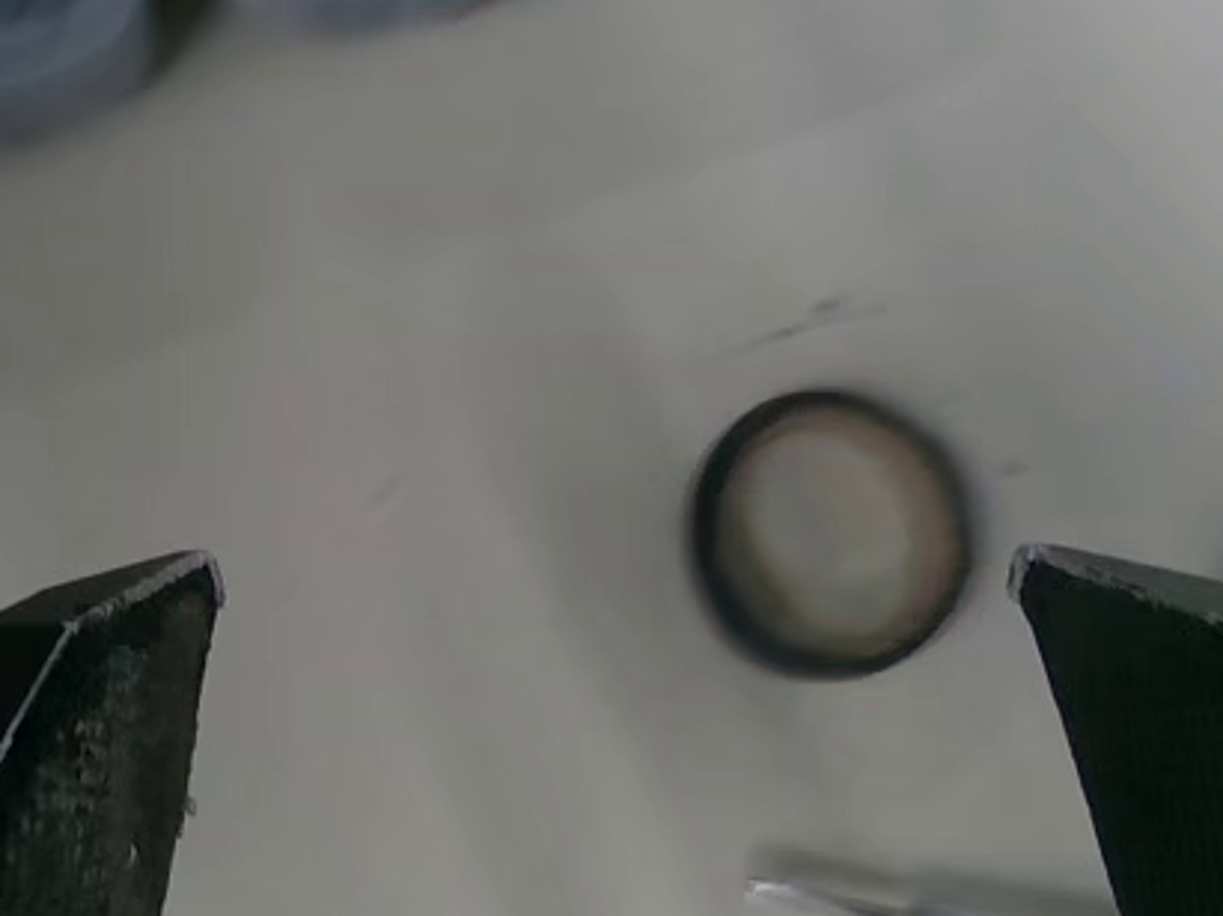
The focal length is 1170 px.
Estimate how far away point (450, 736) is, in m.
0.170
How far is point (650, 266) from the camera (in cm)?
18.4
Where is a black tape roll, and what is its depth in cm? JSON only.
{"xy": [781, 629], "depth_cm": 17.6}
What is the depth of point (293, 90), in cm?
18.2
